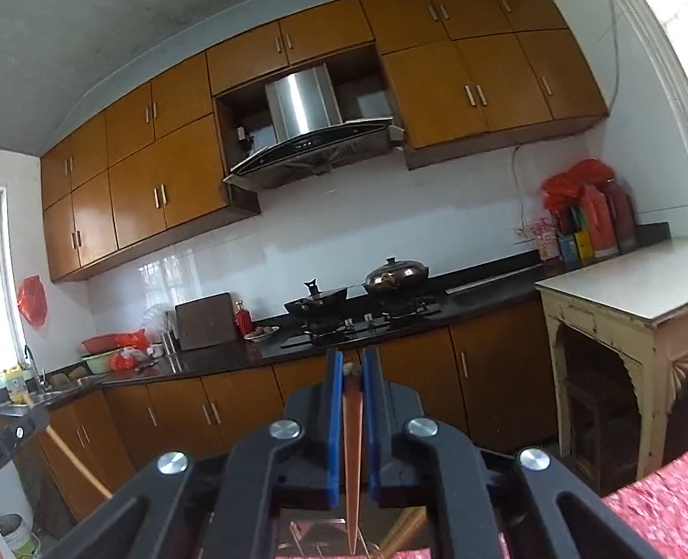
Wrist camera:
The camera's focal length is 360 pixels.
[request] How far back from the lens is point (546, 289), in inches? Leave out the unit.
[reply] 45.3
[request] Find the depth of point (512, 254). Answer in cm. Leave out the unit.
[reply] 180.2
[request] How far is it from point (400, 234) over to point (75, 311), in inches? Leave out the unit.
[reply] 91.7
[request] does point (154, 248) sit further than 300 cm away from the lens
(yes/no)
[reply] No
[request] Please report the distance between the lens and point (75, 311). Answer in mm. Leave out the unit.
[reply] 2127
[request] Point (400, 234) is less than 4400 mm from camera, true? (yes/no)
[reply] Yes
